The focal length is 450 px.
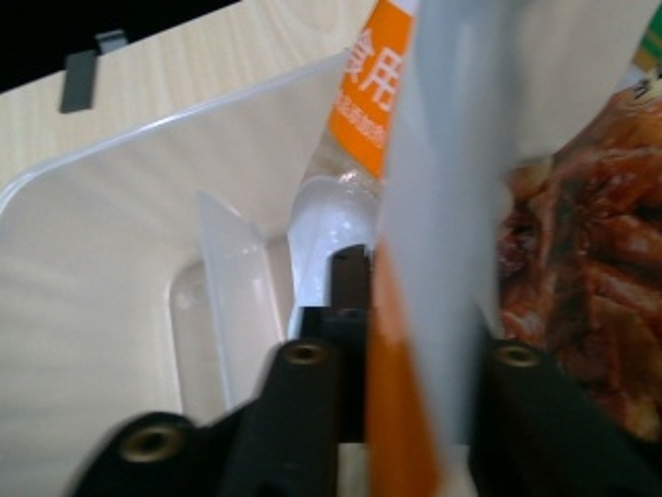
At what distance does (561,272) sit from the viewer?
0.487 ft

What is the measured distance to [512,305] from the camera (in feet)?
0.600

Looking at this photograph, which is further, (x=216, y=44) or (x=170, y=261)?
(x=216, y=44)

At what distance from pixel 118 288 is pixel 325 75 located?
131 millimetres

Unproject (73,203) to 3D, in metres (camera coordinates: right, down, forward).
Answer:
(-0.094, -0.016, 0.165)

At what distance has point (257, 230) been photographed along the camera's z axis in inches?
8.64

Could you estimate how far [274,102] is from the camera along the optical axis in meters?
0.149

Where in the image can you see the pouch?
(418, 208)

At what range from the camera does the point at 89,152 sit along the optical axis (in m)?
0.151

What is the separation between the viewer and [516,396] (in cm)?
6.0

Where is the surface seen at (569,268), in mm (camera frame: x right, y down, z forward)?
(78, 6, 145)

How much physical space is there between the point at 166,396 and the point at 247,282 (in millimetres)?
65

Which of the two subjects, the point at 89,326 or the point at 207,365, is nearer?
the point at 89,326

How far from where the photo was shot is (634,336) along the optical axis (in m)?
0.115

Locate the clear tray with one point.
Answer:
[108,280]

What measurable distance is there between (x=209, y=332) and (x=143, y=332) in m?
0.030

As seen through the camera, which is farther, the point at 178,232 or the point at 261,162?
the point at 178,232

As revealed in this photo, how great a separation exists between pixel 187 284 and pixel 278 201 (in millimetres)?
68

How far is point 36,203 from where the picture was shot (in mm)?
156
